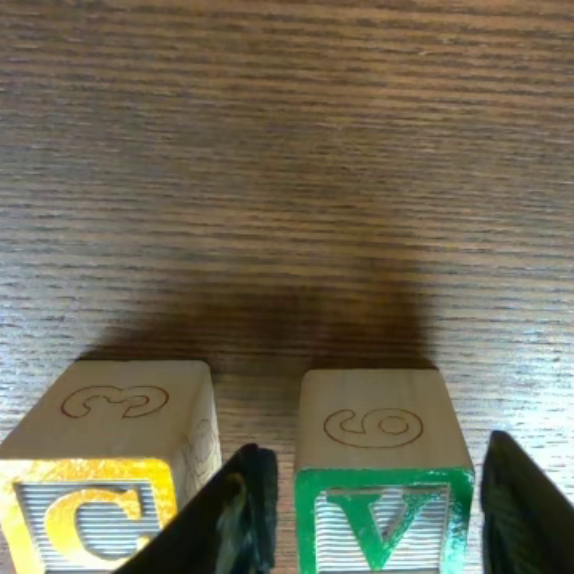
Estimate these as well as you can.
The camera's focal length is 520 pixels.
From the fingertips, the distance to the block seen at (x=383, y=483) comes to 13 millimetres.
